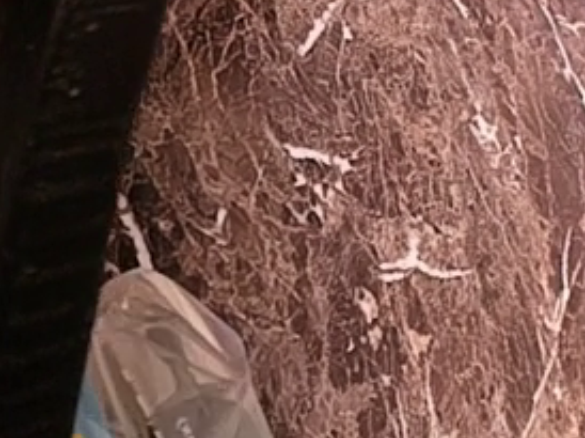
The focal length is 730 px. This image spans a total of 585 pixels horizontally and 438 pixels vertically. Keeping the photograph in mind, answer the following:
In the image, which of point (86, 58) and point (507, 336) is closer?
point (86, 58)

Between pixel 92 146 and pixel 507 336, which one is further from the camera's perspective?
pixel 507 336

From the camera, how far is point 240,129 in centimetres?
31.2

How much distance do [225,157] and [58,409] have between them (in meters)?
0.244

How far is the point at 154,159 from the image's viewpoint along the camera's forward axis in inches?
11.07

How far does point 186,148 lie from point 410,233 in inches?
5.04

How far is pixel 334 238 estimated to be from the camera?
0.328 meters

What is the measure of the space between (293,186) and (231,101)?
0.151ft

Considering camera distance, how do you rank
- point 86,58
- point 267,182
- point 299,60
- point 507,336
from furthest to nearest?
point 507,336 → point 299,60 → point 267,182 → point 86,58

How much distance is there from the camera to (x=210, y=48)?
31.6 cm

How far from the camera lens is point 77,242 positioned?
59 millimetres

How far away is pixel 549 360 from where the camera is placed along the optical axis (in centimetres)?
41.2

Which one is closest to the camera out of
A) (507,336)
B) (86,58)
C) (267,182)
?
(86,58)

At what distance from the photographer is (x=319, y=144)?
13.34 inches

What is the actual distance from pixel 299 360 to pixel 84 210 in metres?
0.246

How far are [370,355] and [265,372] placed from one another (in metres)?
0.059

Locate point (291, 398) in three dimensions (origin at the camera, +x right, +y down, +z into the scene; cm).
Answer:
(0.0, 7.2, 29.0)

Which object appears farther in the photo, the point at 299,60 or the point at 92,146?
the point at 299,60

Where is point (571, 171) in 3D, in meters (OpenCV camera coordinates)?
(0.196, -0.033, 0.489)

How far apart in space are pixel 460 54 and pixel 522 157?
74 mm

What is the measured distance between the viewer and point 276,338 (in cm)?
29.3

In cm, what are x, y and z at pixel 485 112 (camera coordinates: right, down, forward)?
(11.9, -6.5, 43.8)

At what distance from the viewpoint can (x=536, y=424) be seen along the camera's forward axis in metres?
0.389
